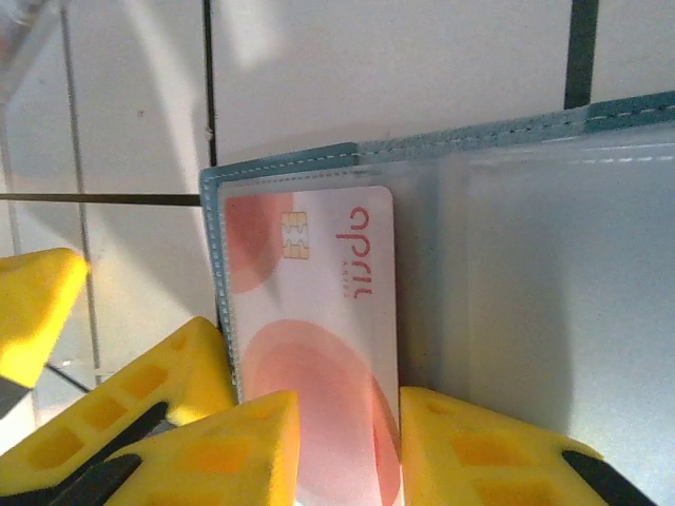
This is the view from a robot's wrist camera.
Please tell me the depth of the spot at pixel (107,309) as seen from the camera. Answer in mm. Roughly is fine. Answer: The spot at pixel (107,309) has a depth from the camera of 190 mm.
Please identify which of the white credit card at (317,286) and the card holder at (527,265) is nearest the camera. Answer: Comparing the white credit card at (317,286) and the card holder at (527,265), the smaller distance from the camera belongs to the card holder.
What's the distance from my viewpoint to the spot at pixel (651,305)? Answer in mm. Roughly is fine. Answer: The range from the camera to the spot at pixel (651,305) is 65 mm.
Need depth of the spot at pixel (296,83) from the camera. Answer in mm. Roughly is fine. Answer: The camera sees the spot at pixel (296,83) at a depth of 106 mm.
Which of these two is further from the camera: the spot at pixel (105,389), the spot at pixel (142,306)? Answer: Comparing the spot at pixel (142,306) and the spot at pixel (105,389), the more distant object is the spot at pixel (142,306).
